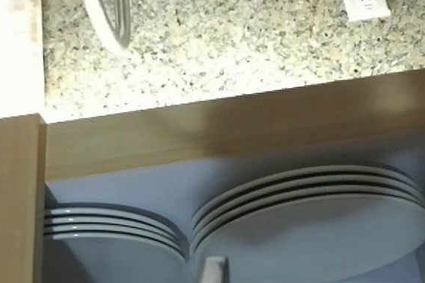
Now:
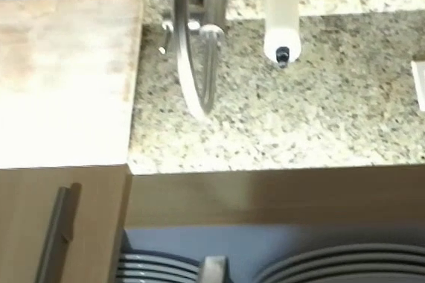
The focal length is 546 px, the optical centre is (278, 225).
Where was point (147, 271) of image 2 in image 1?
[79, 224]
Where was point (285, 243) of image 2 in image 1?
[221, 177]
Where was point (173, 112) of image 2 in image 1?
[89, 49]
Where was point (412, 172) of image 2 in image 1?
[344, 89]
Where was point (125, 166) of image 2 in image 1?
[37, 115]
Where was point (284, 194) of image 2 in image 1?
[212, 126]
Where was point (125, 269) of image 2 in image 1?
[53, 225]
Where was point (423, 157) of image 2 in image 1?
[355, 70]
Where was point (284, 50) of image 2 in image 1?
out of view
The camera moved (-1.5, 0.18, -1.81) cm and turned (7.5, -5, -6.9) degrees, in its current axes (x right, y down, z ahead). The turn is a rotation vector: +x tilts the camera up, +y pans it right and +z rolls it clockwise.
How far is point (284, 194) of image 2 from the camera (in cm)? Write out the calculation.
Match in image 1: (212, 126)
Lens distortion: small
Corrected for the turn = (212, 126) rotated by (-7.5, 5, 6.9) degrees = (268, 195)
Shift in x = 268 - 284 = -16 px
Pixels from centre = 268 - 278 = -10 px
Depth = (focal length × move right - pixels from centre × move ahead) / shift = (546 × (-1.5) - (-10) × (-1.81)) / (-16) = (-819 - 18.1) / (-16) = -837.1 / (-16) = 52.3 cm
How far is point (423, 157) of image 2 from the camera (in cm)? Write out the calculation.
Match in image 1: (355, 70)
Lens distortion: small
Corrected for the turn = (355, 70) rotated by (-7.5, 5, 6.9) degrees = (415, 156)
Shift in x = 415 - 423 = -8 px, too small to triangulate
Estimated depth ≈ 90.2 cm
